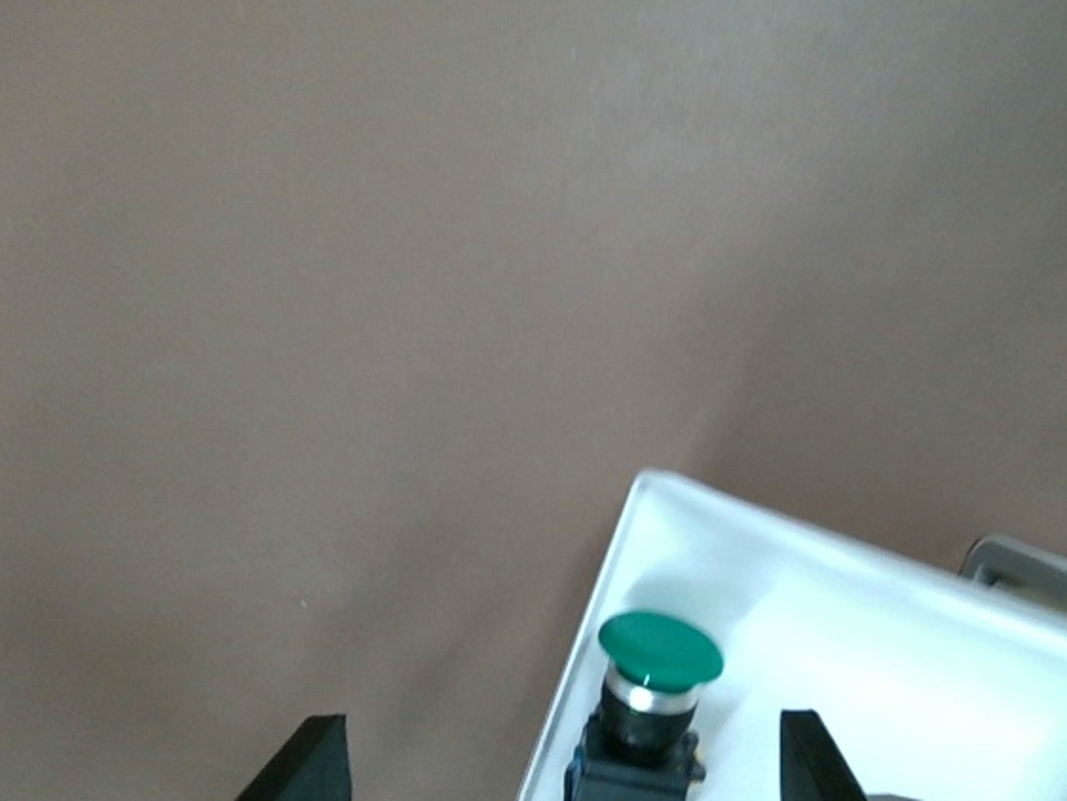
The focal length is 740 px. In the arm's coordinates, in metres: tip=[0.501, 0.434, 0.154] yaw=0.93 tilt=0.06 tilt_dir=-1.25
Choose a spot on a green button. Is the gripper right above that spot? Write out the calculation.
Green button: at (655, 650)
Where the gripper would land: (596, 536)
Gap right in the picture ~ 0.023 m
Gap up in the picture ~ -0.005 m
Picture right, in the arm's axes = (cos(yaw), sin(yaw)) = (cos(0.93), sin(0.93)) = (0.598, 0.802)
Picture up, in the arm's axes = (-sin(yaw), cos(yaw)) = (-0.802, 0.598)
Move = gap right * picture right + gap up * picture up = 0.023 * (0.598, 0.802) + (-0.005) * (-0.802, 0.598) = (0.018, 0.015) m
Goal = tip + move = (0.501, 0.434) + (0.018, 0.015) = (0.519, 0.449) m
Length of the move = sqrt(0.018**2 + 0.015**2) = 0.023 m
Lined up (within 0.02 m)? 0.023 >= 0.02, so no
